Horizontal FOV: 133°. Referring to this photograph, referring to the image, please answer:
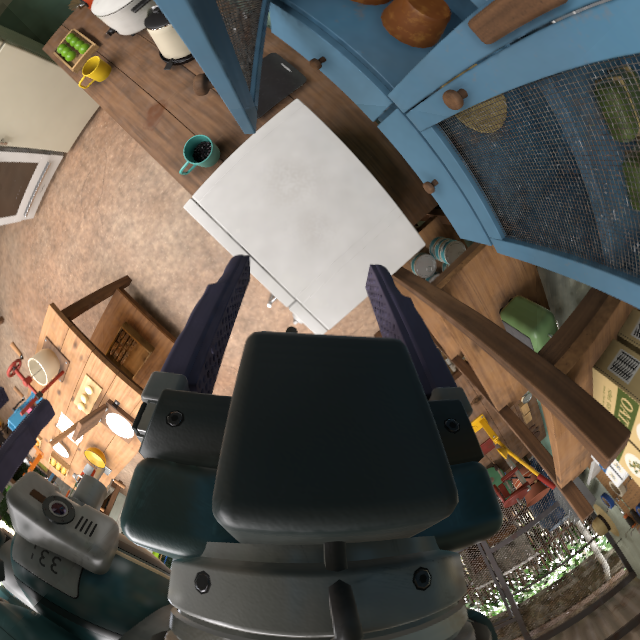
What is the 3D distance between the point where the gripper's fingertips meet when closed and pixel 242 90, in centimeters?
17.2

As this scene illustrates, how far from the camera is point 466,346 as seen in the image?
25.13 inches

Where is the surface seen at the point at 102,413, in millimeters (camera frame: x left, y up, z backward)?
(1086, -467, -1025)

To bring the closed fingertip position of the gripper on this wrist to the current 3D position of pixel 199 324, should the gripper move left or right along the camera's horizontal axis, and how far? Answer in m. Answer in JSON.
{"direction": "left", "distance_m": 0.040}

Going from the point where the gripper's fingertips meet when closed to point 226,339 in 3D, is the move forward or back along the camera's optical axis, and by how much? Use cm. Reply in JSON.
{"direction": "back", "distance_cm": 5.3}

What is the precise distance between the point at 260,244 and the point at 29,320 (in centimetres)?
287.0

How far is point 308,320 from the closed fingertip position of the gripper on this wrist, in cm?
50.5

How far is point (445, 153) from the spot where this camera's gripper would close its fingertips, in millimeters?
263

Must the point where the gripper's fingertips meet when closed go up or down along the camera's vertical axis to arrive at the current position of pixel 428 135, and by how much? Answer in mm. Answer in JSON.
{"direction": "up", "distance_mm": 199}

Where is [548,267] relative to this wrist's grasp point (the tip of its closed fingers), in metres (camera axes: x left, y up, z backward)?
(-0.282, 0.033, -0.083)

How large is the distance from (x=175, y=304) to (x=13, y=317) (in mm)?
2137

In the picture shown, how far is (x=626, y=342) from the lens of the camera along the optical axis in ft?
0.709

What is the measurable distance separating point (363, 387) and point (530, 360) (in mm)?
376

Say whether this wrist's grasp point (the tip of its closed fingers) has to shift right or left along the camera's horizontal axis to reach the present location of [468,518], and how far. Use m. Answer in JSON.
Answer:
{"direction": "right", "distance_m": 0.037}

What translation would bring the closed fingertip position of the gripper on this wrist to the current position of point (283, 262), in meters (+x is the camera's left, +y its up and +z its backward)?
(0.075, 0.099, -0.442)

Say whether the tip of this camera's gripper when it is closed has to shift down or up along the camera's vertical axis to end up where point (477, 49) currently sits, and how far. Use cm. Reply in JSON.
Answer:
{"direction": "up", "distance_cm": 17.1}

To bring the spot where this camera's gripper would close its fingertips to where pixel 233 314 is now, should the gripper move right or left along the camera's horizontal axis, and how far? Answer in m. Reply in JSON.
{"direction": "left", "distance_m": 0.034}

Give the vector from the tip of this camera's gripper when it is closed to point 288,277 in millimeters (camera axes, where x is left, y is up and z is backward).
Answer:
(65, 67, -456)

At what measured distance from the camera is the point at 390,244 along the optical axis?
614mm

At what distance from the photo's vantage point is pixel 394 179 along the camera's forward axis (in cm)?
79.9
